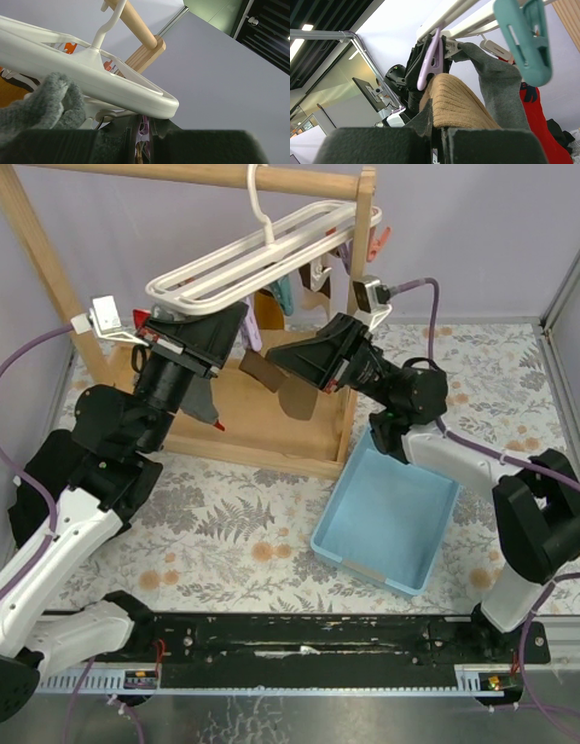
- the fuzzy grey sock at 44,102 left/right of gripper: Left.
